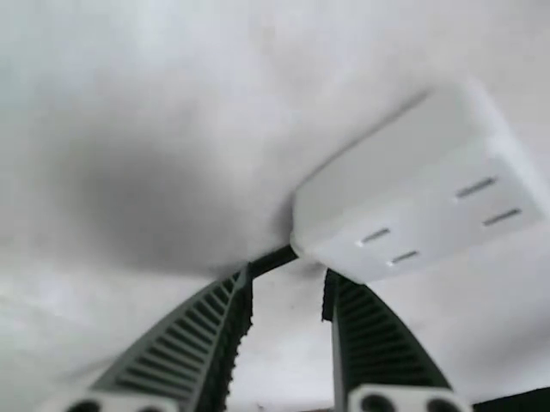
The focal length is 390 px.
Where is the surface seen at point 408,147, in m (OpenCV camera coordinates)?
(0.028, -0.010, 0.076)

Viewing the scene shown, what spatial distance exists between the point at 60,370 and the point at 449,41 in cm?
18.4

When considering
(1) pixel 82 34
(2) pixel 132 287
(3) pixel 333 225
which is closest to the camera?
(1) pixel 82 34

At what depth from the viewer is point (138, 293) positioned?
0.405 feet

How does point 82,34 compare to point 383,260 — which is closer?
point 82,34

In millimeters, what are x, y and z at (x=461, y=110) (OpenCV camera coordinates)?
(35, -16, 71)

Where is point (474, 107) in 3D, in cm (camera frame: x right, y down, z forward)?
(3.7, -1.7, 7.0)

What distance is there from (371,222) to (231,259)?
0.047 m

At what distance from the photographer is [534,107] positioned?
3.08 inches

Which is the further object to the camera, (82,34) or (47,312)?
(47,312)

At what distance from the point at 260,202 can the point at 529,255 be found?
90 millimetres

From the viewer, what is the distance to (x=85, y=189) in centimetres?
8.7

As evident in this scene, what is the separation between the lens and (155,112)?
0.072 m

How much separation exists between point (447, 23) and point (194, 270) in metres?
0.088

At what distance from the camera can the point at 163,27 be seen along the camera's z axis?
0.198ft

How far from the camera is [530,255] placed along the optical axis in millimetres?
123

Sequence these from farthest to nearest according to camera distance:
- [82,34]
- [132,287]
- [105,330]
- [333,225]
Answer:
1. [105,330]
2. [132,287]
3. [333,225]
4. [82,34]

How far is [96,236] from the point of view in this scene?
0.324ft

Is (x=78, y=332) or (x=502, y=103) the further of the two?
(x=78, y=332)

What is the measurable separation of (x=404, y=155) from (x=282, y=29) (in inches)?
1.32

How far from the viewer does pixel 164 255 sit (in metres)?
0.108

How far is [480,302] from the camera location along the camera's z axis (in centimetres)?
14.9
